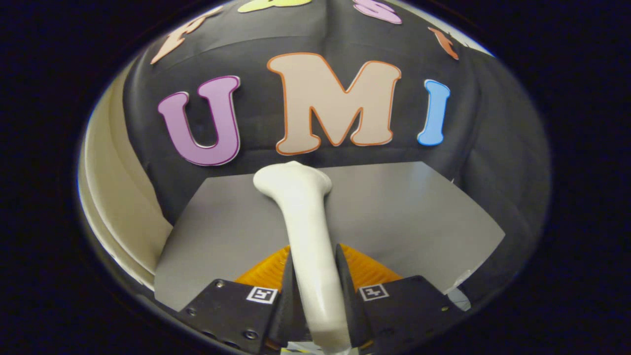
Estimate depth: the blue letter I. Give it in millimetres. Around 465 mm.
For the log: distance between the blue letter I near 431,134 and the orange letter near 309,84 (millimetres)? Roughly 466 mm.
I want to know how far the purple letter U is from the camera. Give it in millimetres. Somewhere near 268 mm.
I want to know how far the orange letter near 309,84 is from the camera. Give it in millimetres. 312 mm.
